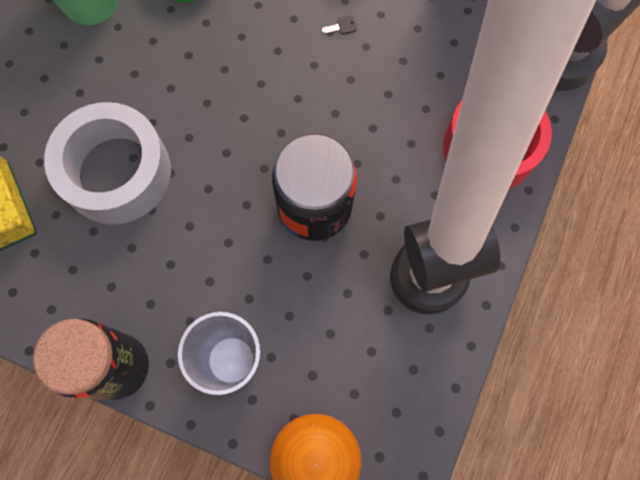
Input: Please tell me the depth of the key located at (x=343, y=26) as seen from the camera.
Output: Estimated at 28.1 inches.
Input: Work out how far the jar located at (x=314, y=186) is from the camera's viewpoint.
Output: 22.1 inches or so.
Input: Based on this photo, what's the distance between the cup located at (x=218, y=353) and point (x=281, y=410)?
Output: Somewhere around 3.2 inches.
